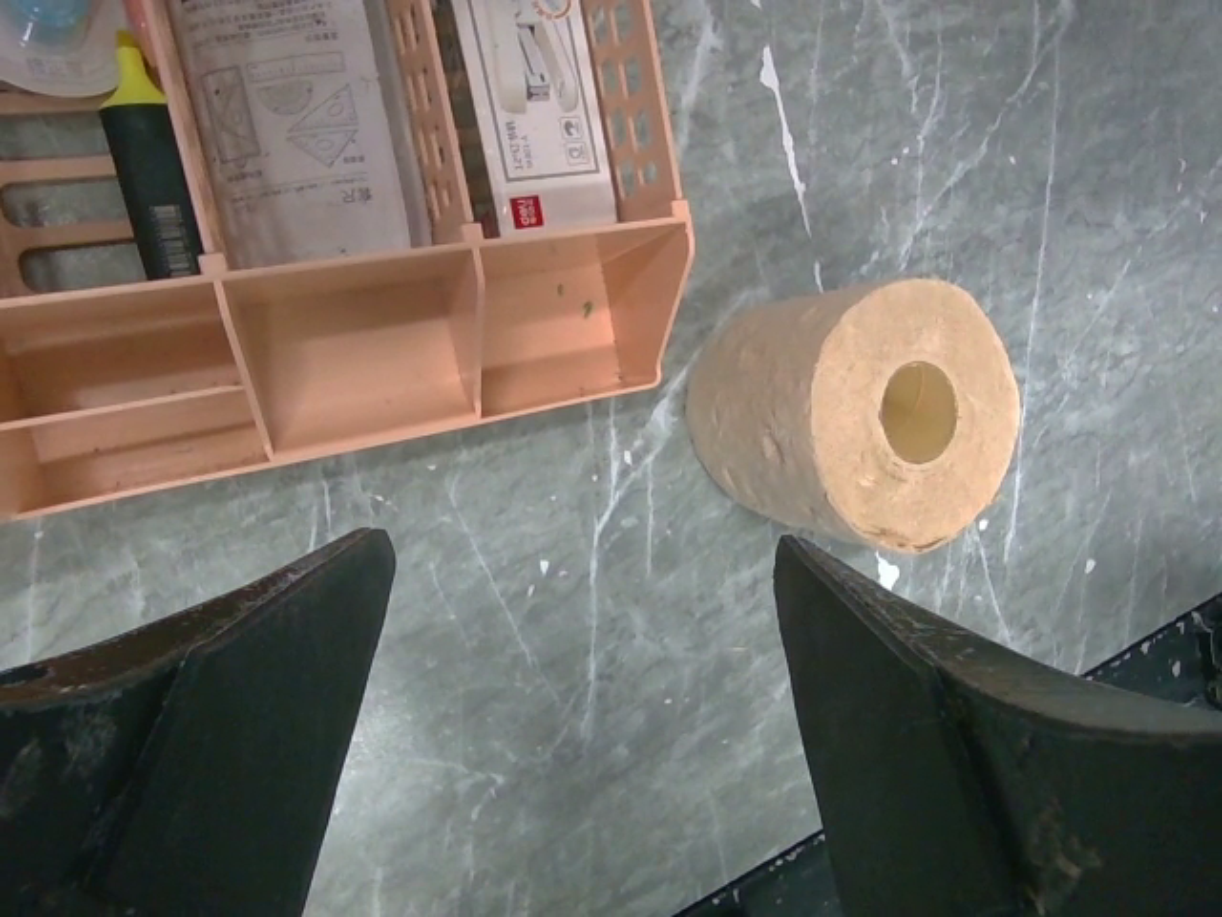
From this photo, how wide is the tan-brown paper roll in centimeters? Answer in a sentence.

The span of the tan-brown paper roll from edge to edge is 10.1 centimetres.

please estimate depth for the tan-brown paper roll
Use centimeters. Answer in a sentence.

The picture puts the tan-brown paper roll at a depth of 29.1 centimetres.

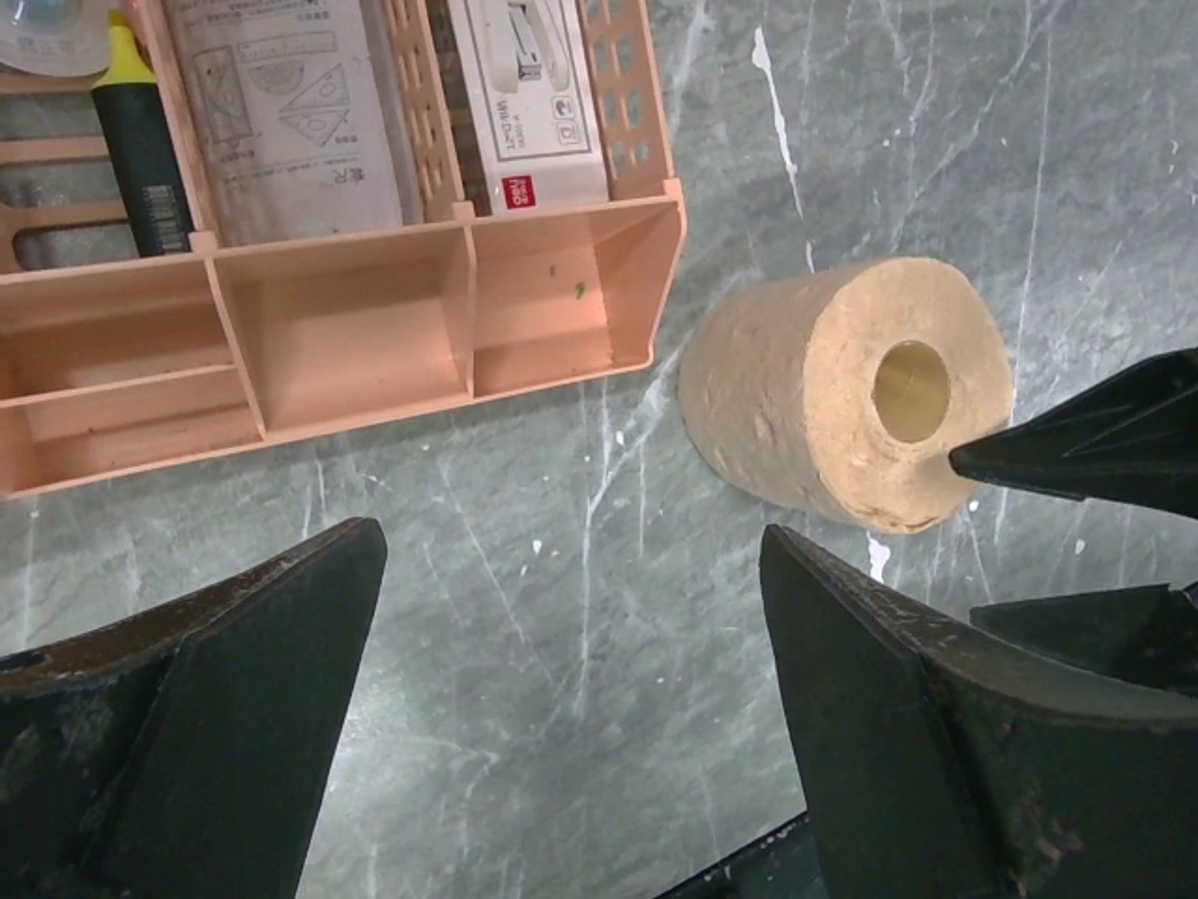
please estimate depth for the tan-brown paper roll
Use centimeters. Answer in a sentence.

The picture puts the tan-brown paper roll at a depth of 28.3 centimetres.

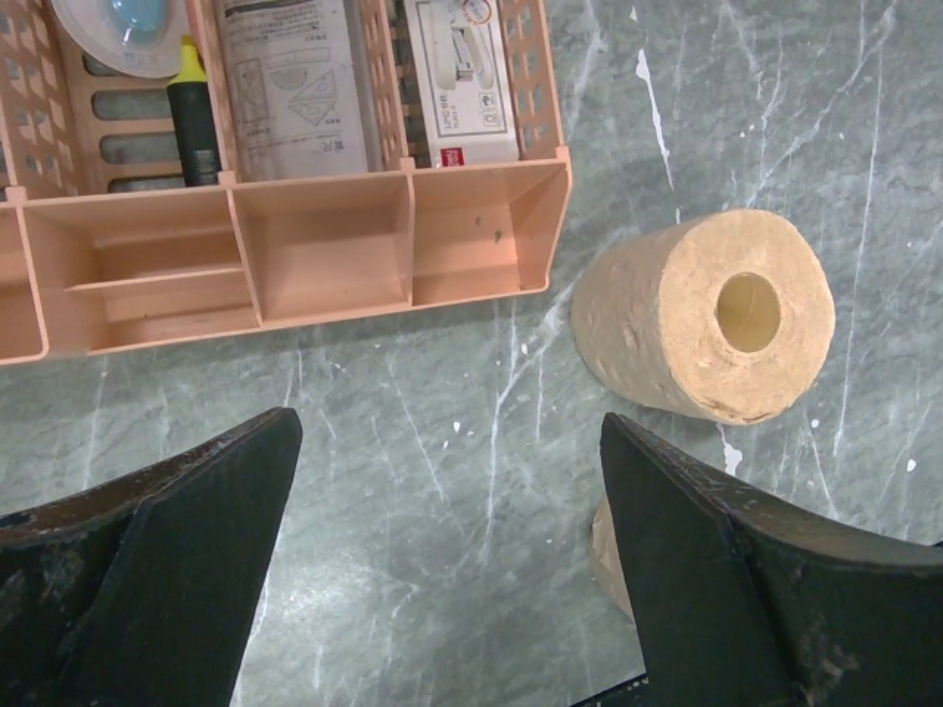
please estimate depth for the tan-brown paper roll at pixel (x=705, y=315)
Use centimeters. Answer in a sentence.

The picture puts the tan-brown paper roll at pixel (x=705, y=315) at a depth of 29.2 centimetres.

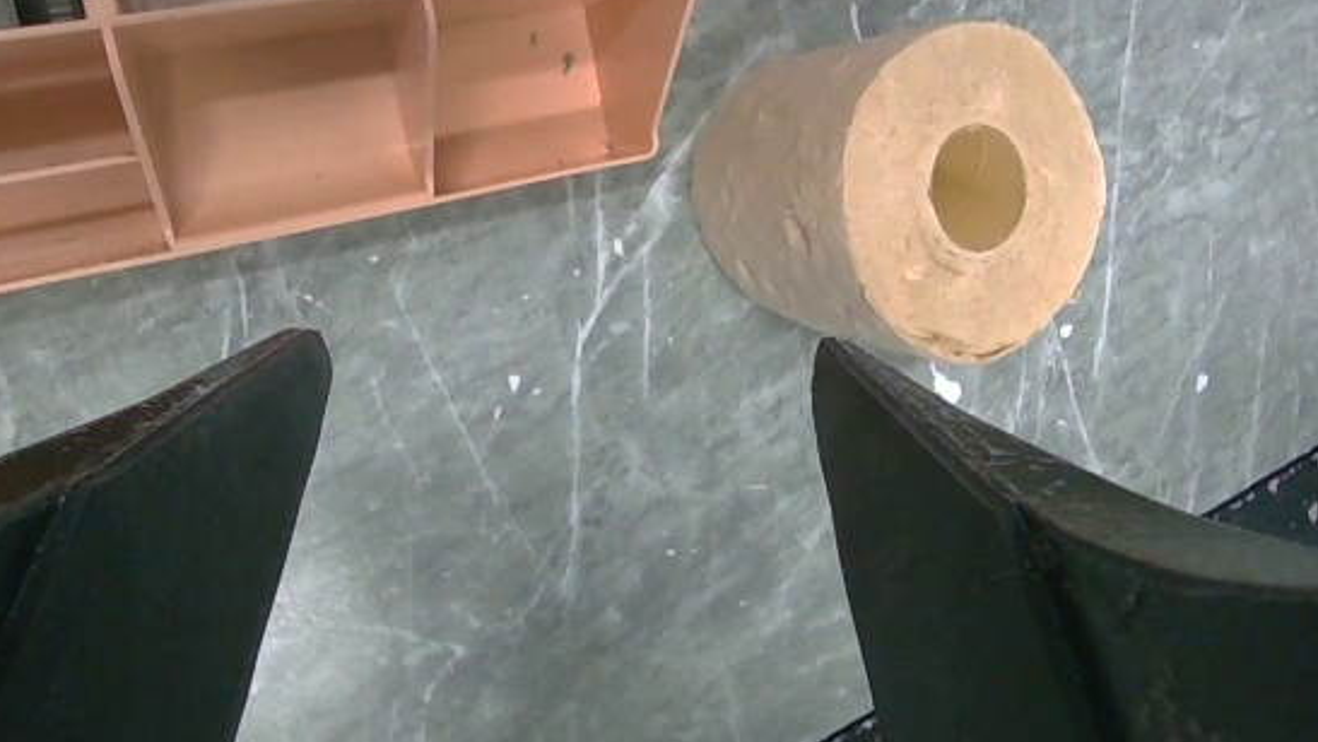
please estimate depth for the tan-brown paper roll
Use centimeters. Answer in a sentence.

The picture puts the tan-brown paper roll at a depth of 29.7 centimetres.

